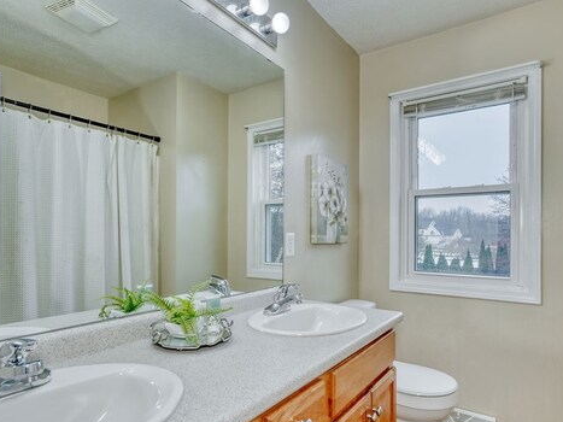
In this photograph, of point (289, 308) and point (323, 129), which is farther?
point (323, 129)

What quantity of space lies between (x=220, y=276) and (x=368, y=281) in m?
1.39

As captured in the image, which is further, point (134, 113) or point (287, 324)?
point (287, 324)

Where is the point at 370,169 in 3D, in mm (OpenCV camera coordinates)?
(636, -290, 2533)

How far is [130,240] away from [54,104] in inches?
16.5

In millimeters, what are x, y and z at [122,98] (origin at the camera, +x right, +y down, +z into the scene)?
(-478, -337, 1110)

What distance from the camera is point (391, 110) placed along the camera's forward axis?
2.47m

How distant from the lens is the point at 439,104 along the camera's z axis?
2.32m

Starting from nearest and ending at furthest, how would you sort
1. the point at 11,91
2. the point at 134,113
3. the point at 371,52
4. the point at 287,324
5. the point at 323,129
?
the point at 11,91 < the point at 134,113 < the point at 287,324 < the point at 323,129 < the point at 371,52

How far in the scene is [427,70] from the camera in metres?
2.35

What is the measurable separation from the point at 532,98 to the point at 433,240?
0.98 metres

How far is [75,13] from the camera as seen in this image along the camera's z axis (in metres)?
1.02

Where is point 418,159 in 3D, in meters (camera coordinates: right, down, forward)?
(0.94, -0.35, 2.43)

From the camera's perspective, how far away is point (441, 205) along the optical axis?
2326mm

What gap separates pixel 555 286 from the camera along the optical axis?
6.19 feet

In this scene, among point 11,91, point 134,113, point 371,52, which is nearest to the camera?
point 11,91

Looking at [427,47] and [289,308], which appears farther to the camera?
[427,47]

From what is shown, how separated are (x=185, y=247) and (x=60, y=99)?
1.91 feet

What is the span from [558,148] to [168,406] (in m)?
2.26

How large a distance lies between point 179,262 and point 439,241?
69.2 inches

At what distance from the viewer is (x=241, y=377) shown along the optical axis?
30.4 inches

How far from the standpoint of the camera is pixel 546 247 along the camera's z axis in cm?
192

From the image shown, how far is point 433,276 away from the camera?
2.29m
